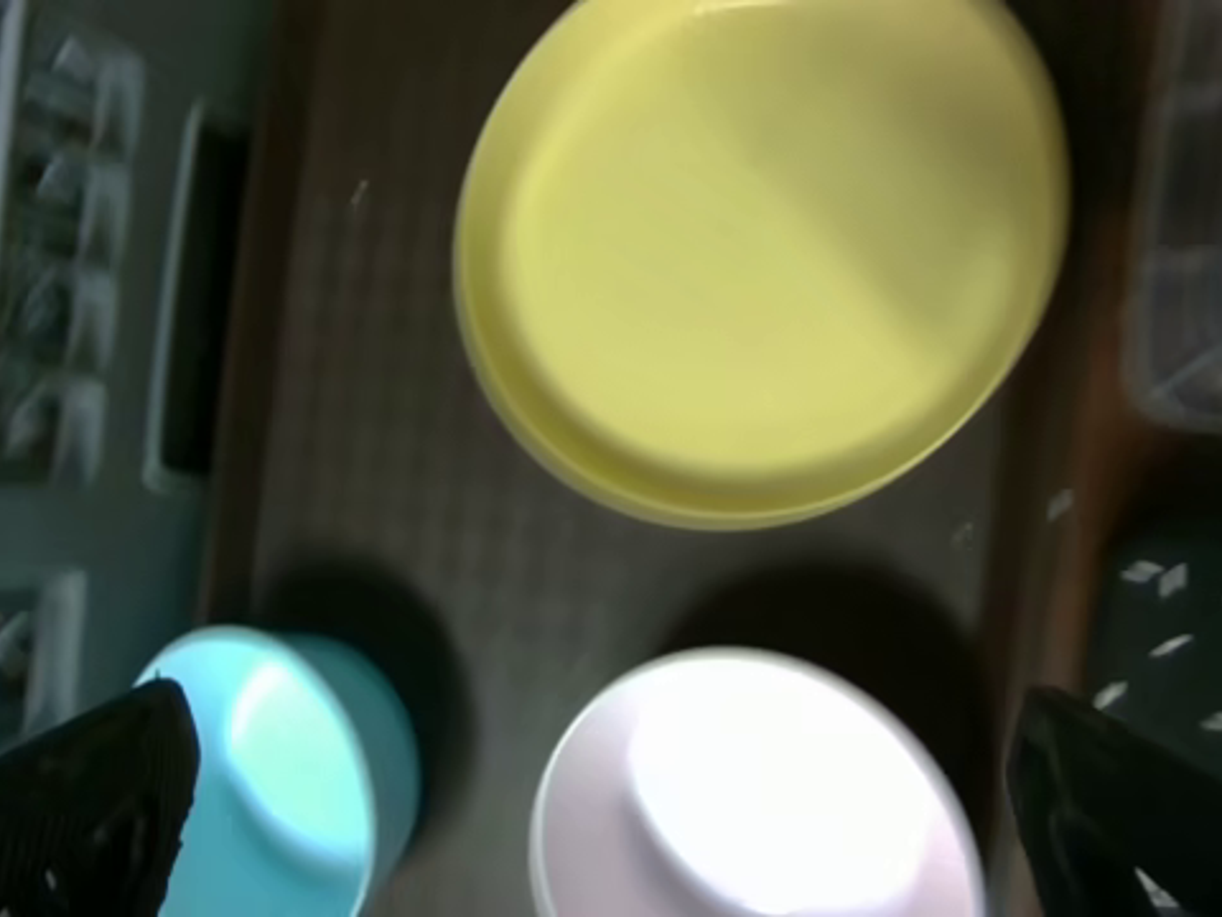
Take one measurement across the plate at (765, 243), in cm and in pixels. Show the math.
Real size ≈ 18.7 cm
Edge pixels: (454, 266), (1060, 266)
Size in the image = 1060 − 454 = 606 px
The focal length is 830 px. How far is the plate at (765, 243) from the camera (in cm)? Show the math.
Distance from the camera = focal length × real size / size in the image = 830 × 18.7 / 606 = 25.6 cm
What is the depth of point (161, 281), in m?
0.317
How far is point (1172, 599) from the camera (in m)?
0.226
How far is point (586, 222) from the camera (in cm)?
28.9
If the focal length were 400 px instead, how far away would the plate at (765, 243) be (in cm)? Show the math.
Distance from the camera = focal length × real size / size in the image = 400 × 18.7 / 606 = 12.3 cm
